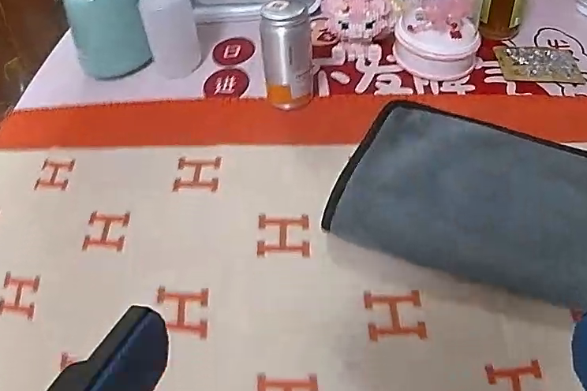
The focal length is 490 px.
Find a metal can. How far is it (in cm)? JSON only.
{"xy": [286, 55], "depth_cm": 48.1}
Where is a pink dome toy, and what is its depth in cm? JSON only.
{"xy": [438, 10], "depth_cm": 54.1}
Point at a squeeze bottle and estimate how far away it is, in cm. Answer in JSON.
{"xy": [169, 27], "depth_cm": 51.8}
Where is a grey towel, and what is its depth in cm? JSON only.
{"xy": [493, 205], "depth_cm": 43.9}
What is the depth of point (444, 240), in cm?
40.4
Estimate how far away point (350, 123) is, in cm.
52.0
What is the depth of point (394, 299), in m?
0.389
